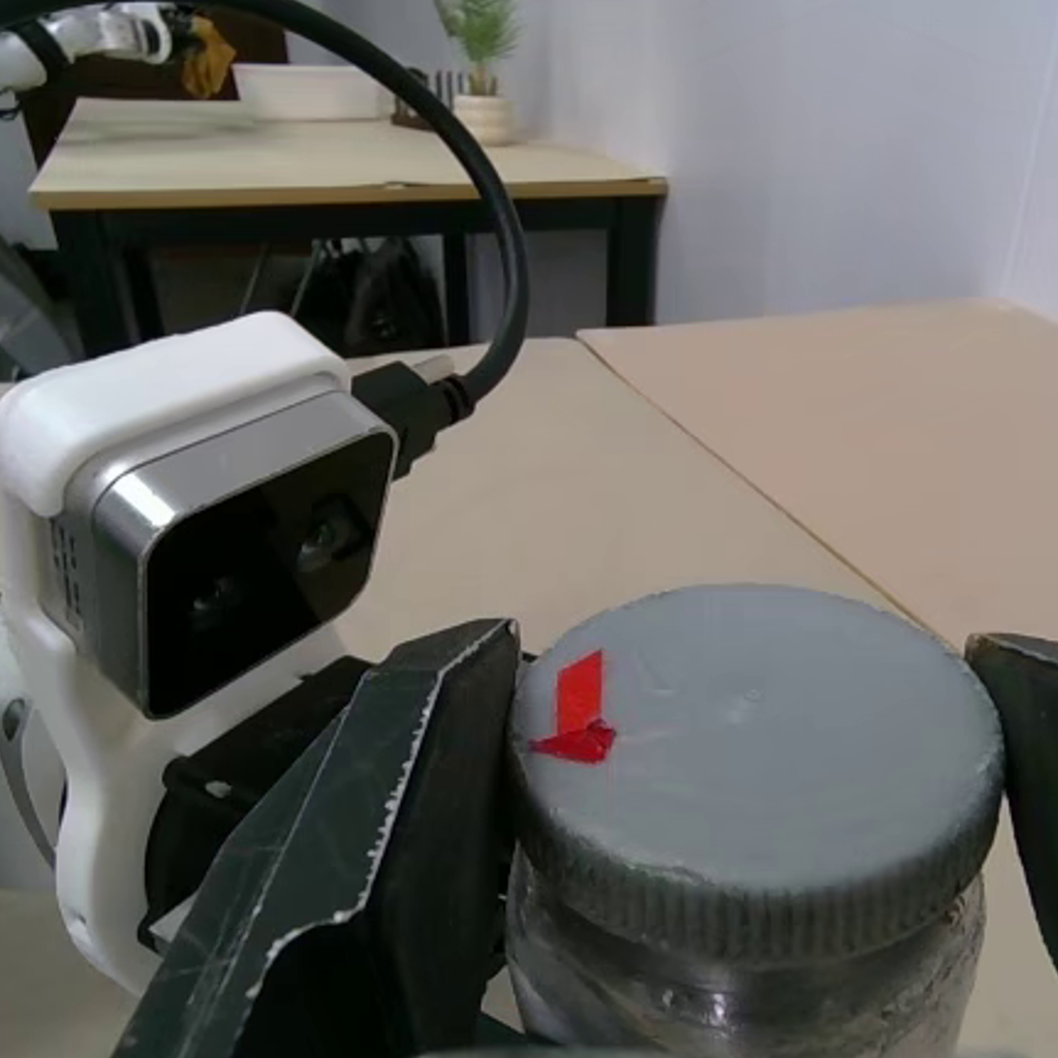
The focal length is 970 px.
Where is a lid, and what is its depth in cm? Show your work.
Pixel: (791, 799)
Edge pixels: (519, 774), (1000, 774)
Size in pixels = 1000 - 519 = 481 px
Real size ≈ 4.2 cm
Distance = focal length · real size / size in pixels = 970 · 4.2 / 481 = 8.5 cm
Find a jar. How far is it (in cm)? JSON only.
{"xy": [747, 897], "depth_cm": 7.4}
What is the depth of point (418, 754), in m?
0.07
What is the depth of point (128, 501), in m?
0.12
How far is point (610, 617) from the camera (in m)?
0.10
